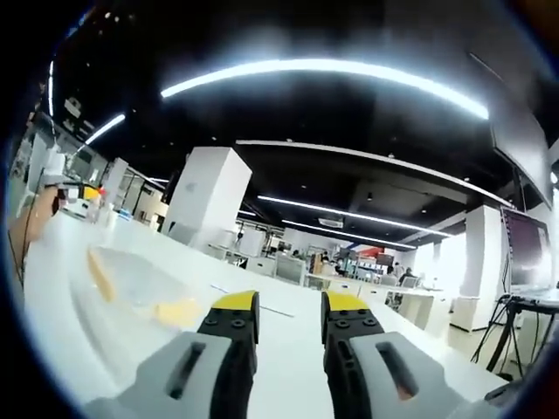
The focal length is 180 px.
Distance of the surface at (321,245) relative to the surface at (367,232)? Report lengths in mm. About 1471 mm.
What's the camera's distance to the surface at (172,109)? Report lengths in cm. Approximately 256.8 cm.
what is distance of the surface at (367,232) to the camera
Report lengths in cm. Roughly 520.5 cm from the viewpoint.
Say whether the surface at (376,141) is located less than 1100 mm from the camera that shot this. no
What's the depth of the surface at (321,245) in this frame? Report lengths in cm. Estimated at 510.1 cm.
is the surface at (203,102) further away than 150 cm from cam yes
